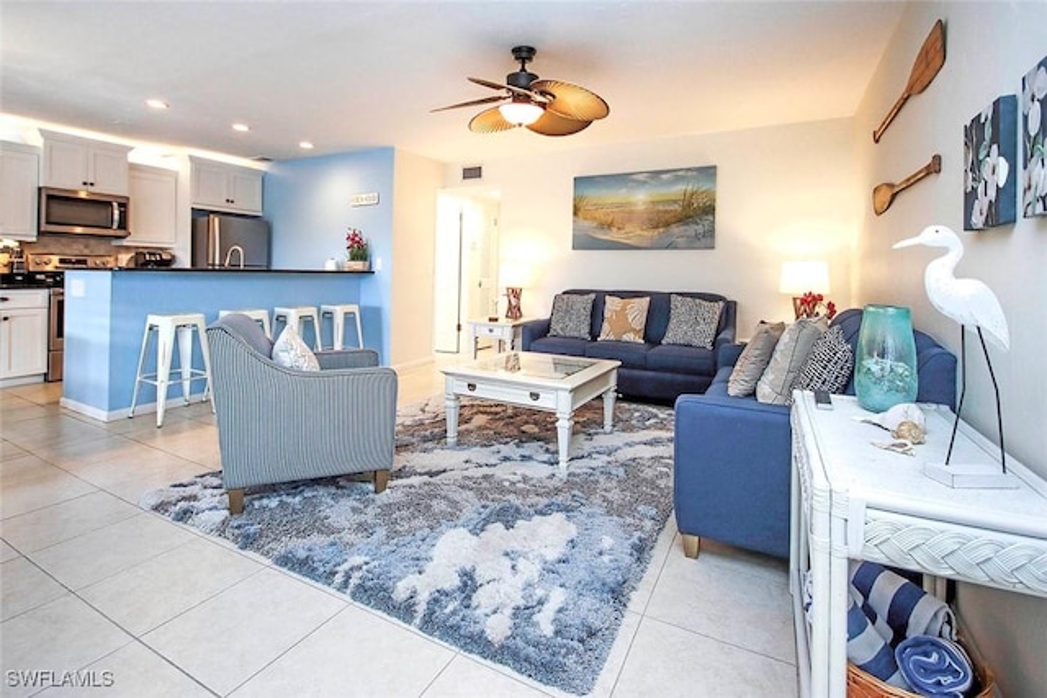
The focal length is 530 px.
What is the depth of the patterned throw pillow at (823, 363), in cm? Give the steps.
Edges: (840, 325), (808, 390)
Physical span ≈ 26.9 cm
Apparent span = sqrt((840 - 808)^2 + (390 - 325)^2) = 72 px
Depth = focal length * physical span / apparent span = 530 * 26.9 / 72 = 198.0 cm
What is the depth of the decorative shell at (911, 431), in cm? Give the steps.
Edges: (892, 432), (924, 441)
Physical span ≈ 8.1 cm
Apparent span = sqrt((924 - 892)^2 + (441 - 432)^2) = 33 px
Depth = focal length * physical span / apparent span = 530 * 8.1 / 33 = 130.1 cm
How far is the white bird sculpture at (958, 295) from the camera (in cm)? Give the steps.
Edges: (922, 230), (1004, 350)
Physical span ≈ 31.1 cm
Apparent span = sqrt((1004 - 922)^2 + (350 - 230)^2) = 145 px
Depth = focal length * physical span / apparent span = 530 * 31.1 / 145 = 113.7 cm
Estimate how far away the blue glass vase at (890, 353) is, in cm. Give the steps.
Edges: (882, 304), (882, 412)
Physical span ≈ 30.4 cm
Apparent span = 412 - 304 = 108 px
Depth = focal length * physical span / apparent span = 530 * 30.4 / 108 = 149.2 cm
